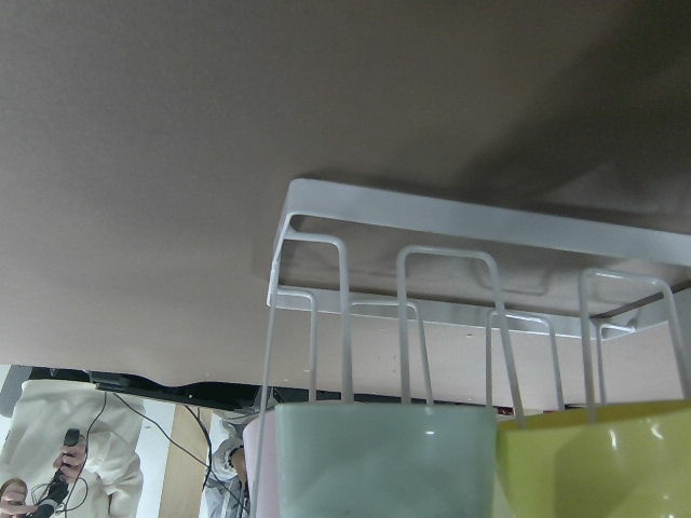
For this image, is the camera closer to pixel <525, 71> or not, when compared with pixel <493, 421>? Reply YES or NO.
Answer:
YES.
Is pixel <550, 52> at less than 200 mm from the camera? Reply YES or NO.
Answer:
YES.
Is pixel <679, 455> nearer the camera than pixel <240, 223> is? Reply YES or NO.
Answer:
YES.
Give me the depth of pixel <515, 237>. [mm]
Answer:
Approximately 194 mm.
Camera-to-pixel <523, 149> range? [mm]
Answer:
Approximately 161 mm.
